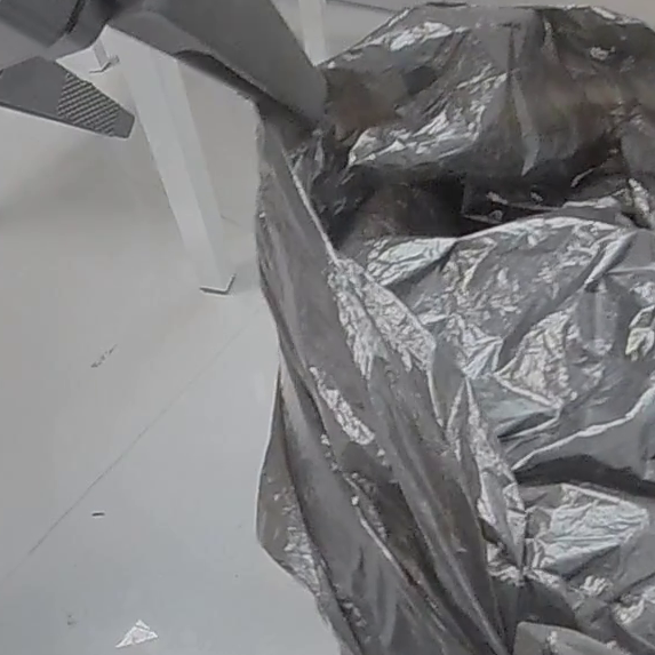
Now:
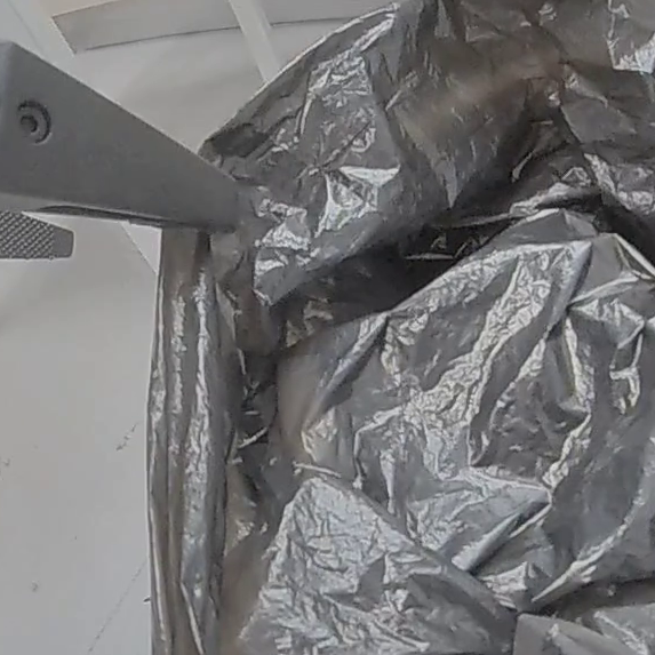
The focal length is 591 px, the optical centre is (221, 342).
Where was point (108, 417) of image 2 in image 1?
[88, 335]
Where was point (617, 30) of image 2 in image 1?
out of view
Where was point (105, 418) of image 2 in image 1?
[85, 335]
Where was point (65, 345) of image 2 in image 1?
[58, 258]
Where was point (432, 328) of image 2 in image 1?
moved
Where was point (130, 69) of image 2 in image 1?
hidden
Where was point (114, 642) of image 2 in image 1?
[55, 549]
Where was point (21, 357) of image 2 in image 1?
[11, 260]
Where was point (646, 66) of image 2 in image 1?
out of view
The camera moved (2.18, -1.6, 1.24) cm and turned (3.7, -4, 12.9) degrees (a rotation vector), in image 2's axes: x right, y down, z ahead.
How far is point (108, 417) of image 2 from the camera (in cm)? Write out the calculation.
In image 1: (88, 335)
Lens distortion: small
With the camera's turn undone = (88, 335) rotated by (-3.7, 4, -12.9) degrees = (136, 398)
Shift in x = 136 - 108 = 28 px
Pixels from centre = 136 - 221 = -85 px
Depth = (focal length · move right - pixels from centre · move ahead) / shift = (591 · 2.18 - (-85) · 1.24) / 28 = (1288.38 - (-105.4)) / 28 = 1393.78 / 28 = 49.8 cm
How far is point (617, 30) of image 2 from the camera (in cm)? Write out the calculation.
In image 1: out of view, so can't triangulate
Estimated depth ≈ 12.2 cm
